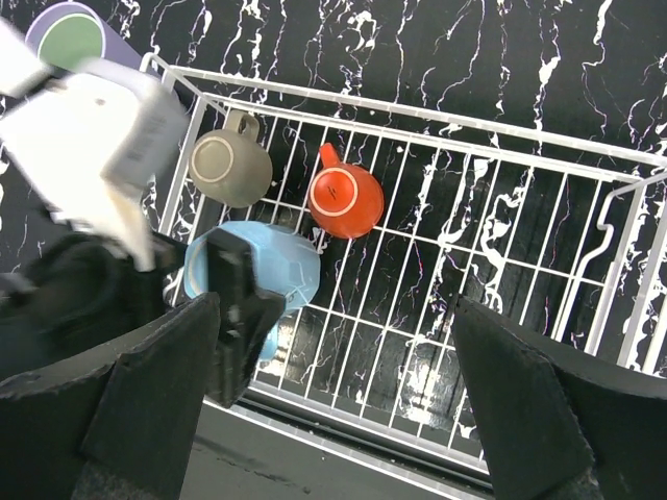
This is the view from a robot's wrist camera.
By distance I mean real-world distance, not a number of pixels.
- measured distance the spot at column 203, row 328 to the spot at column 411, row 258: 292 mm
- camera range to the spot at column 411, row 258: 402 mm
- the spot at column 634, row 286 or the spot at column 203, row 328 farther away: the spot at column 634, row 286
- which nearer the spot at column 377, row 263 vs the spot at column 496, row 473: the spot at column 496, row 473
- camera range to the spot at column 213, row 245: 174 mm
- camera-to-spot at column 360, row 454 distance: 305 mm
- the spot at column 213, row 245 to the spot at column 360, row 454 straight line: 214 mm
